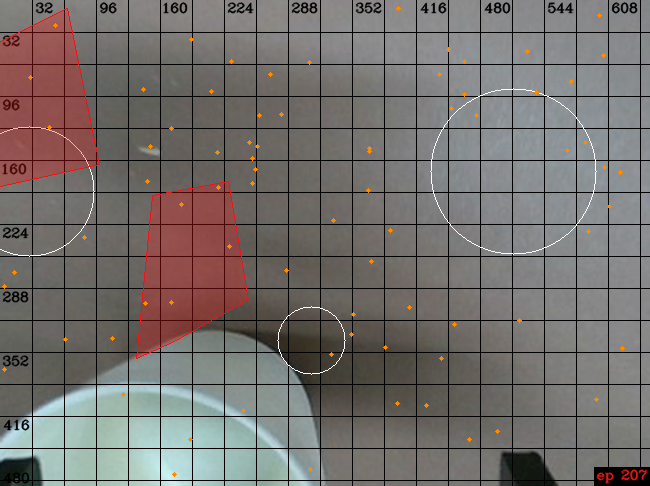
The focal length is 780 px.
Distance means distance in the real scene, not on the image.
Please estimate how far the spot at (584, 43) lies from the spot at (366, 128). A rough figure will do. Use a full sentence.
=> Measured in 3D, the distance from the spot at (584, 43) to the spot at (366, 128) is 3 inches.
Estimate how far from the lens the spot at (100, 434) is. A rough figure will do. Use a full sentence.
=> Along the camera's viewing axis, the spot at (100, 434) is 9 inches out.
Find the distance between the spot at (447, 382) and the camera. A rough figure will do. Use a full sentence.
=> In this image, the depth of the spot at (447, 382) is roughly 9 inches.
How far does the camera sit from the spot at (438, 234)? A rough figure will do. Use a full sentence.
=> The distance between the lens and the spot at (438, 234) is 9 inches.
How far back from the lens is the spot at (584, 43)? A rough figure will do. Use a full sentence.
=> Relative to the camera, the spot at (584, 43) sits at a depth of 9 inches.
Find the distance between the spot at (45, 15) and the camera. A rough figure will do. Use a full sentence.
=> The depth at the spot at (45, 15) is 9 inches.
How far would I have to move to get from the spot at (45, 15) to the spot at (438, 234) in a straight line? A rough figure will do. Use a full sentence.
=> distance from the spot at (45, 15) to the spot at (438, 234) is roughly 5 inches
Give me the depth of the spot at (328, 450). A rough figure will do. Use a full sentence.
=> Looking through the camera, the spot at (328, 450) is about 9 inches away.
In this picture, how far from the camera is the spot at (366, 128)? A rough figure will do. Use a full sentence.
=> In camera coordinates, the spot at (366, 128) has a depth of 9 inches.
